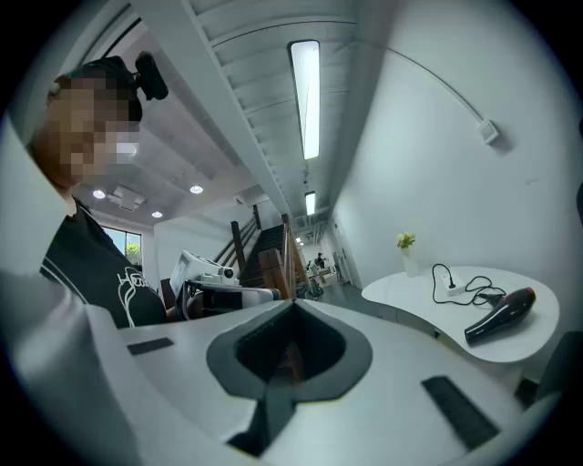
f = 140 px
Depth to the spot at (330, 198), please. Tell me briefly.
The spot at (330, 198) sits about 3.52 m away.
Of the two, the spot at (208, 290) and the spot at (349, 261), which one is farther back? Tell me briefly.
the spot at (349, 261)
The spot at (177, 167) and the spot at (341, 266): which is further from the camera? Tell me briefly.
I'd go with the spot at (341, 266).
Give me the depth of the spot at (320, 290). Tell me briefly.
Roughly 3.84 m.
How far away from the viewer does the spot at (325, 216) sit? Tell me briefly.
About 4.48 m.
